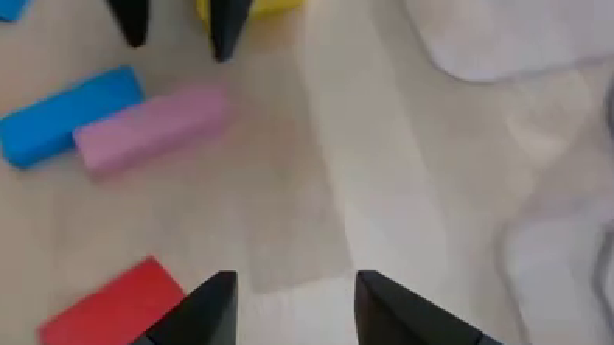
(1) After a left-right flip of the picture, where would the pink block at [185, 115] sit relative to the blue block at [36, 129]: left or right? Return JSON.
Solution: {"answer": "left"}
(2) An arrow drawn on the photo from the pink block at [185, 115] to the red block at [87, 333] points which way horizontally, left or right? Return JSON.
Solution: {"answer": "left"}
